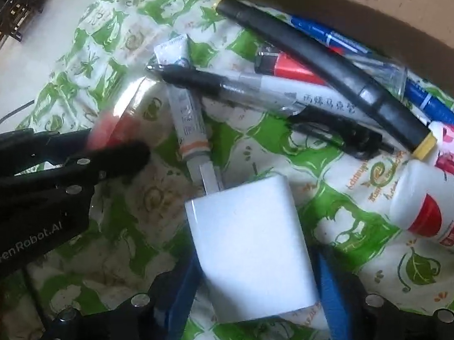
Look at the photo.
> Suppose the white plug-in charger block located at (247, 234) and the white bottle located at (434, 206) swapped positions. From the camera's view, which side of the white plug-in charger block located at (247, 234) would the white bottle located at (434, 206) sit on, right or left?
left
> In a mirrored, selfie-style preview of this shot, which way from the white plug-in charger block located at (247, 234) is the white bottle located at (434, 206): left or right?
left
